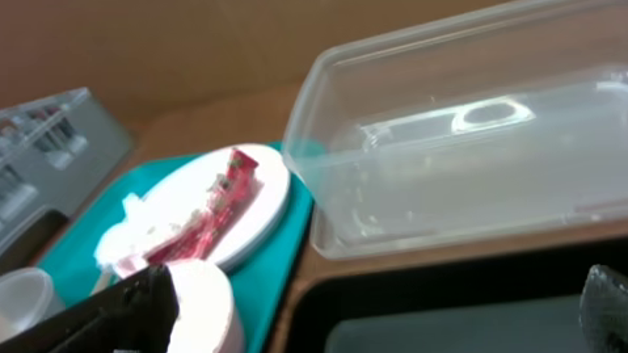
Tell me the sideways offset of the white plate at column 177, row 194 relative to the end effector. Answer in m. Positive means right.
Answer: -0.228
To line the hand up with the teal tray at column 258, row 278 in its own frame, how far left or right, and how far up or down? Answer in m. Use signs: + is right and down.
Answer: -0.101, 0.190
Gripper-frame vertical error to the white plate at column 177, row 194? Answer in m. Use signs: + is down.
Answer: 0.194
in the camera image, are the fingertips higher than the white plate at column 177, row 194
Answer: no
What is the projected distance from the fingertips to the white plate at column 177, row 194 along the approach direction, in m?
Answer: 0.336
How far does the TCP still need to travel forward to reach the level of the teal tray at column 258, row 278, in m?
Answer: 0.203
